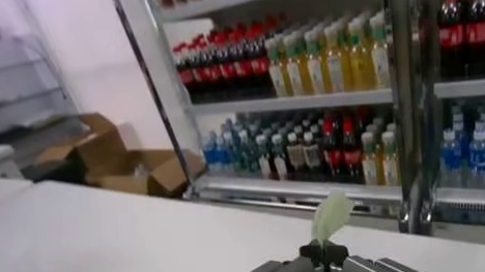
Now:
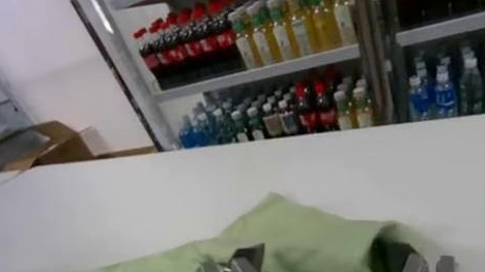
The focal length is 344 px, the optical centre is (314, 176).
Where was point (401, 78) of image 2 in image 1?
[435, 128]
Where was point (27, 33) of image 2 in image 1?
[85, 30]
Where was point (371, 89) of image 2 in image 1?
[401, 137]
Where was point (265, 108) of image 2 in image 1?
[290, 137]
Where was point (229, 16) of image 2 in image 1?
[266, 42]
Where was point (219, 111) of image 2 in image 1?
[244, 132]
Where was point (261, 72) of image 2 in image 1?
[291, 103]
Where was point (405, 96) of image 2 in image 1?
[437, 149]
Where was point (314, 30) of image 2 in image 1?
[349, 68]
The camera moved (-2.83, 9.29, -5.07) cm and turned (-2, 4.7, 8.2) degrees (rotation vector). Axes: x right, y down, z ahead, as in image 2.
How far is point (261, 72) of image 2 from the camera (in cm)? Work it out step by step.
In image 1: (291, 103)
Lens distortion: small
Corrected for the turn = (291, 103) rotated by (2, -4.7, -8.2) degrees = (251, 96)
Disparity in y = 96 - 72 = 24 px
Pixels from centre = 96 - 176 = -80 px
Depth = (focal length · move down - pixels from centre · move ahead) / disparity = (344 · 9.29 - (-80) · (-5.07)) / 24 = (3195.76 - 405.6) / 24 = 2790.16 / 24 = 116.3 cm
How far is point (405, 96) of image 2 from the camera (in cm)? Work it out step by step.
In image 1: (437, 149)
Lens distortion: small
Corrected for the turn = (437, 149) rotated by (2, -4.7, -8.2) degrees = (401, 123)
Disparity in y = 123 - 96 = 27 px
Pixels from centre = 123 - 176 = -53 px
Depth = (focal length · move down - pixels from centre · move ahead) / disparity = (344 · 9.29 - (-53) · (-5.07)) / 27 = (3195.76 - 268.71) / 27 = 2927.05 / 27 = 108.4 cm
